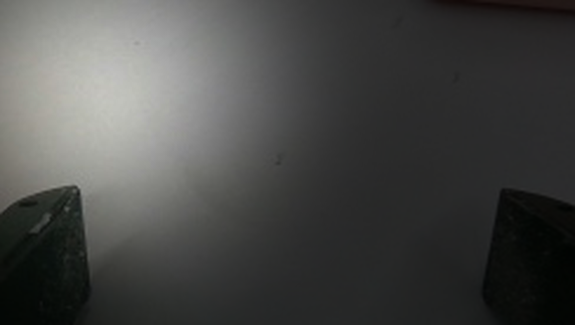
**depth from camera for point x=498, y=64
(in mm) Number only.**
136

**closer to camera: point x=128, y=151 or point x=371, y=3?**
point x=128, y=151

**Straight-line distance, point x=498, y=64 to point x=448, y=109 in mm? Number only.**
21

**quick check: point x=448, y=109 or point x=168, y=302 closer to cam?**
point x=168, y=302

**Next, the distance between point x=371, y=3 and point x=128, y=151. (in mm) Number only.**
77

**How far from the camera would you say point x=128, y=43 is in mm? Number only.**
130

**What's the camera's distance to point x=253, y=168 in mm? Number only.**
114

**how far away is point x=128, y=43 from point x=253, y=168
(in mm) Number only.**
49

